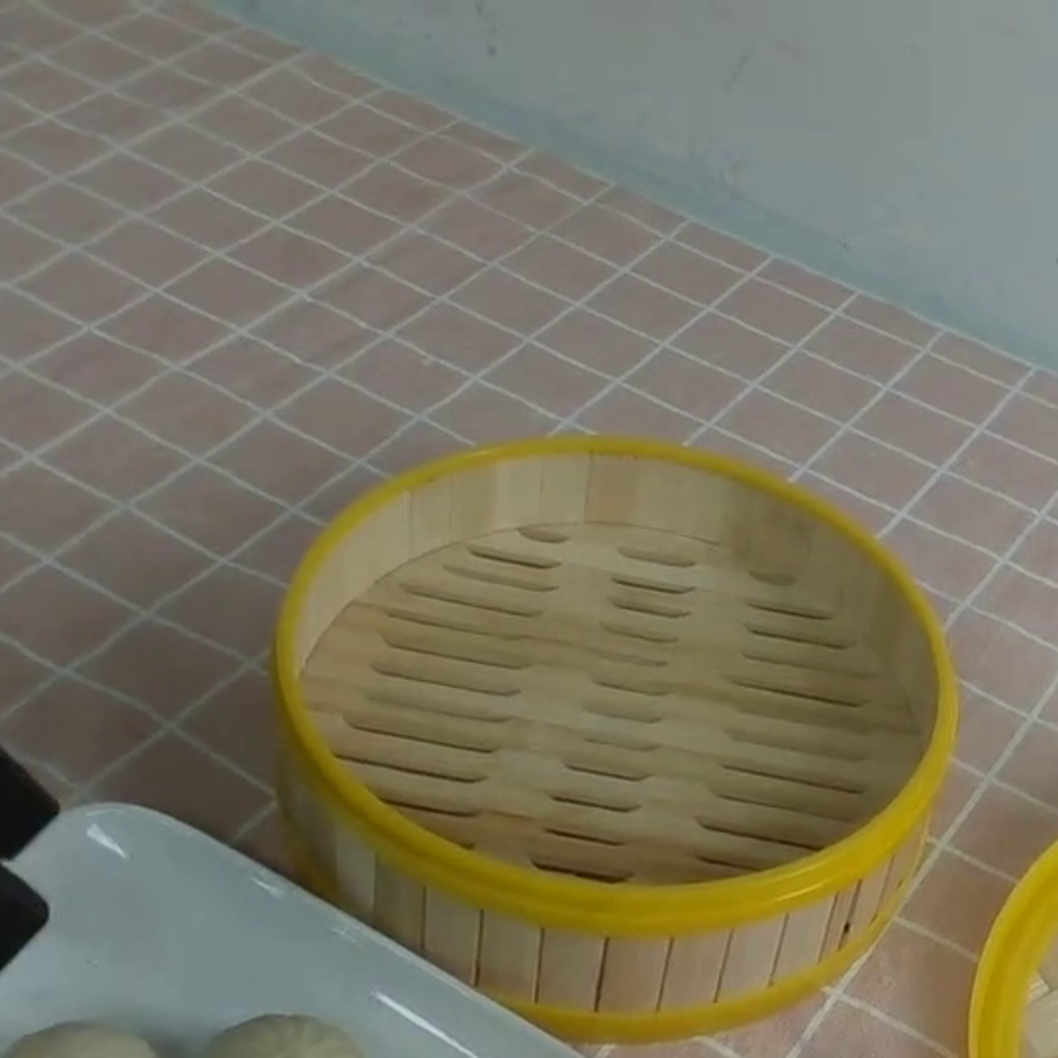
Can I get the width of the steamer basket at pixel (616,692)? It's about 23.0 centimetres across.
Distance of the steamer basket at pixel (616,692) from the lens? The depth is 62.3 centimetres.
